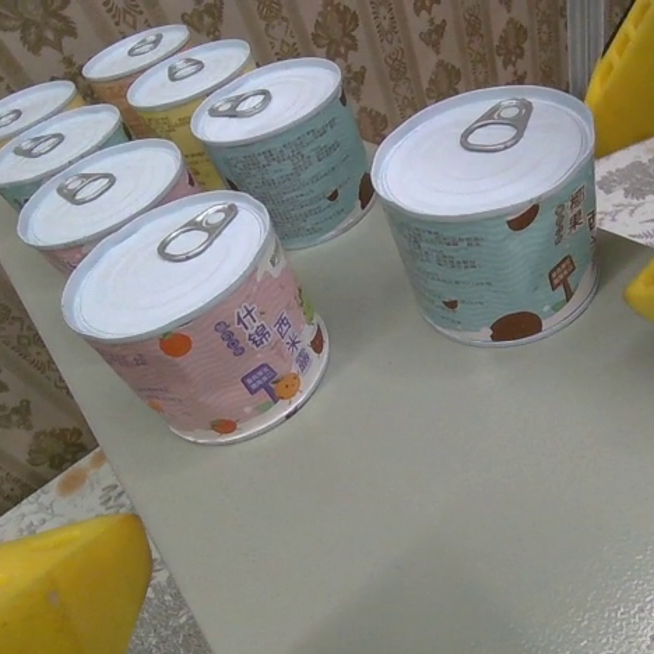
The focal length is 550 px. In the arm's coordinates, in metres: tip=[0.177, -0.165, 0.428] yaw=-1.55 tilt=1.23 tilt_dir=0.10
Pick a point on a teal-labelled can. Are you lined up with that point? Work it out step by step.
Teal-labelled can: at (495, 210)
Where the gripper would land if lowered vertically: (476, 642)
Error right in the picture: about 0.024 m
Error up in the picture: about 0.097 m
Picture right, in the arm's axes = (cos(yaw), sin(yaw)) = (cos(-1.55), sin(-1.55)) = (0.021, -1.000)
Picture up, in the arm's axes = (-sin(yaw), cos(yaw)) = (1.000, 0.021)
Move = error right * picture right + error up * picture up = 0.024 * (0.021, -1.000) + 0.097 * (1.000, 0.021) = (0.098, -0.022) m
Target = tip + move = (0.177, -0.165) + (0.098, -0.022) = (0.275, -0.187) m
Length of the move = sqrt(0.098^2 + (-0.022)^2) = 0.100 m
Lined up (within 0.02 m)? 0.100 >= 0.02, so no
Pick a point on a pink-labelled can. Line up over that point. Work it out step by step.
Pink-labelled can: at (196, 315)
Where the gripper would land if lowered vertically: (476, 642)
Error right in the picture: about -0.068 m
Error up in the picture: about 0.077 m
Picture right, in the arm's axes = (cos(yaw), sin(yaw)) = (cos(-1.55), sin(-1.55)) = (0.021, -1.000)
Picture up, in the arm's axes = (-sin(yaw), cos(yaw)) = (1.000, 0.021)
Move = error right * picture right + error up * picture up = -0.068 * (0.021, -1.000) + 0.077 * (1.000, 0.021) = (0.076, 0.070) m
Target = tip + move = (0.177, -0.165) + (0.076, 0.070) = (0.253, -0.095) m
Length of the move = sqrt(0.076^2 + 0.070^2) = 0.103 m
Lined up to begin with (within 0.02 m)? 0.103 >= 0.02, so no
